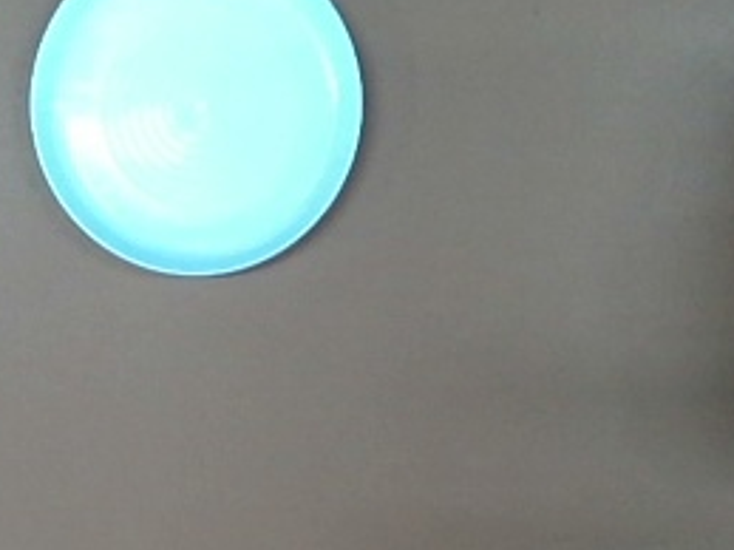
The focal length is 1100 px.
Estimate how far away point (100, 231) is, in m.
0.632
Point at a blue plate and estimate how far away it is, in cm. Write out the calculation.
Location: (194, 94)
Edges: (32, 103), (361, 103)
Apparent size = 361 - 32 = 329 px
Actual size ≈ 18.5 cm
Distance = focal length × actual size / apparent size = 1100 × 18.5 / 329 = 61.9 cm
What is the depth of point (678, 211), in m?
0.628
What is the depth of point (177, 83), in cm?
62.2
